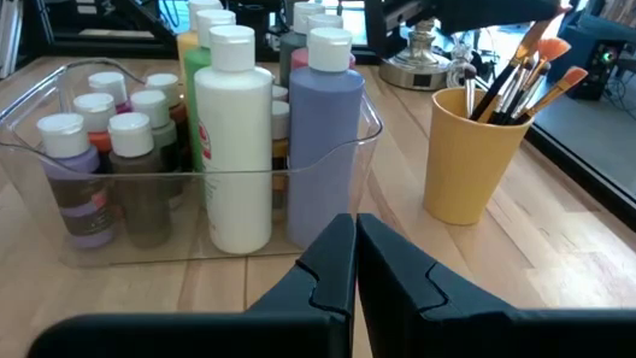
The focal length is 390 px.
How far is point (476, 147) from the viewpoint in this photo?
29.8cm

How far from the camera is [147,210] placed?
0.263 metres

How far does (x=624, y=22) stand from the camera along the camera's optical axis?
3109 millimetres

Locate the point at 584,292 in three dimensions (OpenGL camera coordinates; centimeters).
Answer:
(20.5, -8.7, -29.5)

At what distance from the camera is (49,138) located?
0.814 ft

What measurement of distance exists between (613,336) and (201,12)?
28.3 cm

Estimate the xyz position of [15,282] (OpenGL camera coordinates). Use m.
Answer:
(-0.211, -0.072, -0.276)

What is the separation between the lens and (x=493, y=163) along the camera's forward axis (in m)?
0.304

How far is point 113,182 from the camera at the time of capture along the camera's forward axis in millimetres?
243

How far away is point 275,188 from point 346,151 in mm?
59

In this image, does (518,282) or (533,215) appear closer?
(518,282)

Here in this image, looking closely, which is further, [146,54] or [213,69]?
[146,54]

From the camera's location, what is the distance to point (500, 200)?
390 mm

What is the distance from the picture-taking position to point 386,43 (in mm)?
286

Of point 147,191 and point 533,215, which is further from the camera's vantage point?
point 533,215

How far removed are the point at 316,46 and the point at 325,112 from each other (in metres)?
0.041

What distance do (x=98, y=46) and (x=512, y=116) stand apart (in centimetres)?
68.1

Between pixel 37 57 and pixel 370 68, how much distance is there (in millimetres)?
583

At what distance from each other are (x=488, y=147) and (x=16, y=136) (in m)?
0.334

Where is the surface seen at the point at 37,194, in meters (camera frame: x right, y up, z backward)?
(-0.179, -0.010, -0.251)

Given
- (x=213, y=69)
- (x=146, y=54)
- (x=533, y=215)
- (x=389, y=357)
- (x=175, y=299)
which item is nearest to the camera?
(x=389, y=357)

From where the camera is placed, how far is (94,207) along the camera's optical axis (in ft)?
0.840

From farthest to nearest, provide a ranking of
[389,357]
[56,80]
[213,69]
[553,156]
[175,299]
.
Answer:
[553,156]
[56,80]
[175,299]
[213,69]
[389,357]
